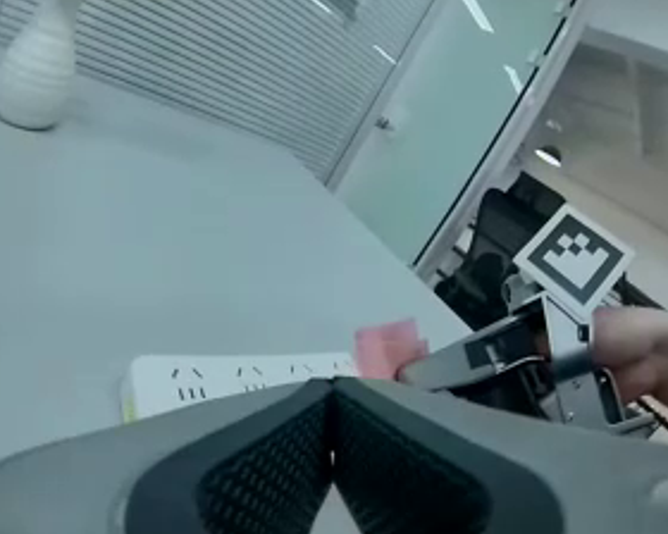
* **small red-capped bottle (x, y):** no small red-capped bottle in view
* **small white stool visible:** no
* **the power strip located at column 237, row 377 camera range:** 22.8 centimetres
